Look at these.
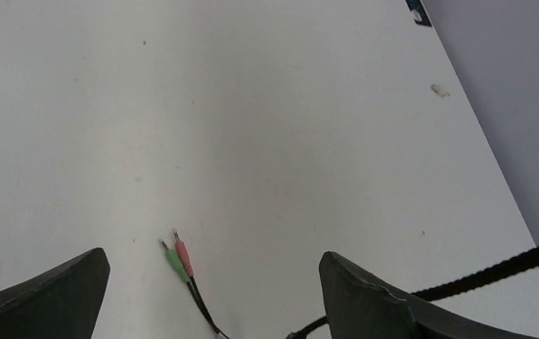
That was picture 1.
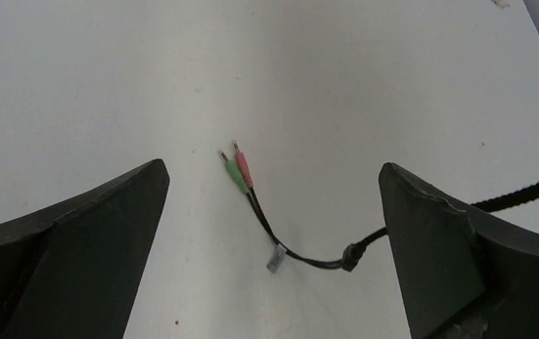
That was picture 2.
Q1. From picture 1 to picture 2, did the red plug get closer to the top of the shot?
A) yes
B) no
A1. A) yes

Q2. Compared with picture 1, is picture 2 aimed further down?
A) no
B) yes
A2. B) yes

